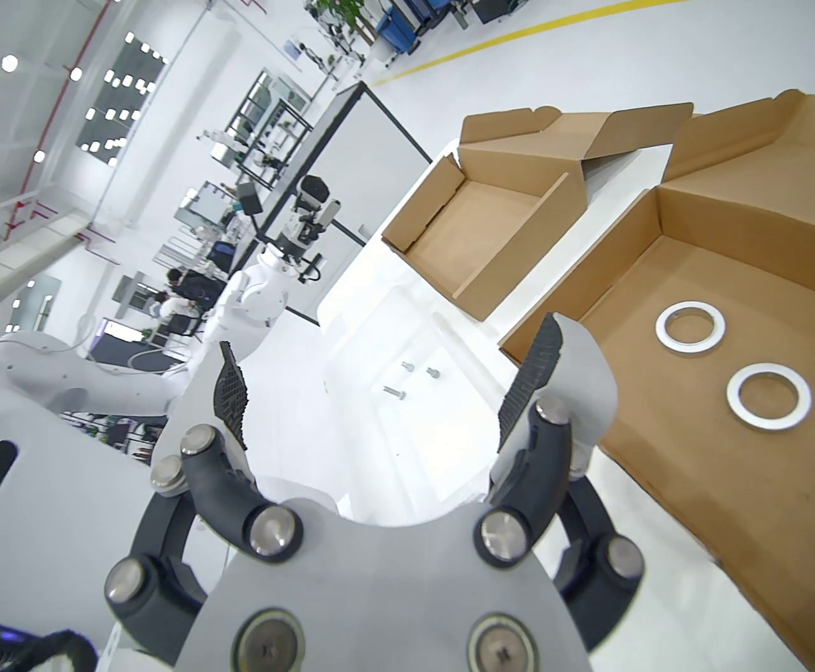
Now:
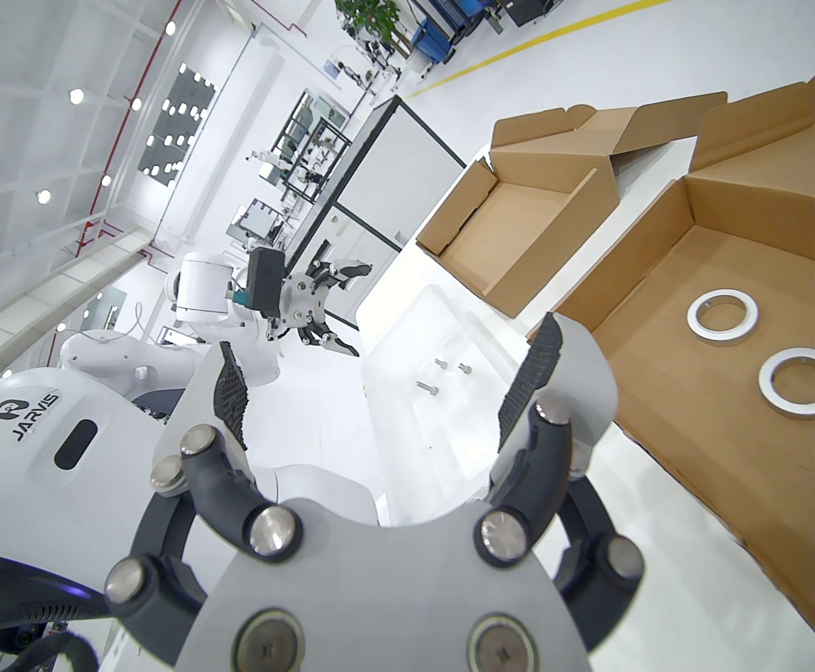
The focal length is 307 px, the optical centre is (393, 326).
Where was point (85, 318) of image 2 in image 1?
[15, 308]
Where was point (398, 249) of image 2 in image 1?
[362, 244]
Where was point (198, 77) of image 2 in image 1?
[147, 49]
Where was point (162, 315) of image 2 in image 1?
[102, 306]
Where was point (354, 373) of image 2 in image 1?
[314, 375]
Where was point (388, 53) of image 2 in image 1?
[352, 39]
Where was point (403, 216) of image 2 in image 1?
[367, 209]
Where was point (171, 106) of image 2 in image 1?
[115, 78]
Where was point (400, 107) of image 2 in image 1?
[365, 94]
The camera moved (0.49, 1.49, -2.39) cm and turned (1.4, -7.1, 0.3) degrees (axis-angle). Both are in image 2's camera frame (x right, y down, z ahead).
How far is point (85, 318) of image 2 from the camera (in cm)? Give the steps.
Same point in image 1: (15, 308)
Lens distortion: too large to triangulate
Depth ≈ 485.6 cm
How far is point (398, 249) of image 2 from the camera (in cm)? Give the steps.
Same point in image 1: (362, 244)
Lens distortion: small
Without the rotation = (362, 244) rotated by (-1.4, 7.1, -0.3) degrees = (400, 252)
Disparity in y = 252 - 249 = 3 px, too small to triangulate
Depth ≈ 118.3 cm
